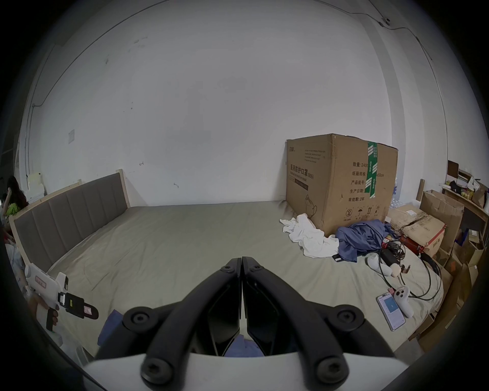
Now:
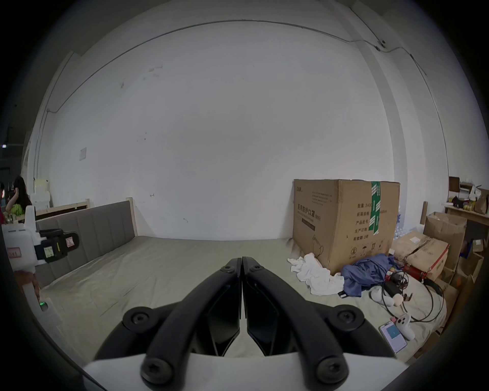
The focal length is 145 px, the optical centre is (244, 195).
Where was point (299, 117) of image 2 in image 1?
[292, 78]
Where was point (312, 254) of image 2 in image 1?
[305, 215]
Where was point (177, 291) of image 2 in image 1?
[166, 255]
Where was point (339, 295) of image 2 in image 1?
[334, 258]
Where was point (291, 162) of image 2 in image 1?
[284, 122]
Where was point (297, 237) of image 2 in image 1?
[290, 198]
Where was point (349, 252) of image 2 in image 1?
[344, 213]
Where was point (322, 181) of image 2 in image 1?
[314, 138]
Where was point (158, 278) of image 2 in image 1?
[147, 245]
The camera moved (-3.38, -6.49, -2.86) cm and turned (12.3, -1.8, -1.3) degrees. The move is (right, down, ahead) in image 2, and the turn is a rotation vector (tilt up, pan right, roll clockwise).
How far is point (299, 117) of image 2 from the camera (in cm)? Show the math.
Same point in image 1: (292, 78)
Lens distortion: too large to triangulate
Estimated depth ≈ 107.4 cm
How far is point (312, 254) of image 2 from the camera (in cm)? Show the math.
Same point in image 1: (305, 215)
Lens distortion: too large to triangulate
Estimated depth ≈ 70.2 cm
